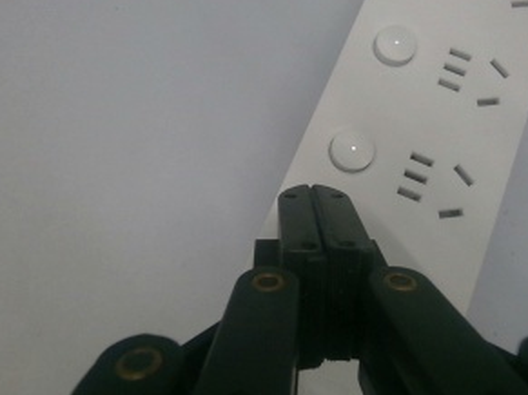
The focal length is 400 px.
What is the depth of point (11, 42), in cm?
16.9
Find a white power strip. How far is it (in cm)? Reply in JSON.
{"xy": [410, 138], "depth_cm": 12.7}
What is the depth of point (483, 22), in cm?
13.7
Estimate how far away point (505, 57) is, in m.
0.134
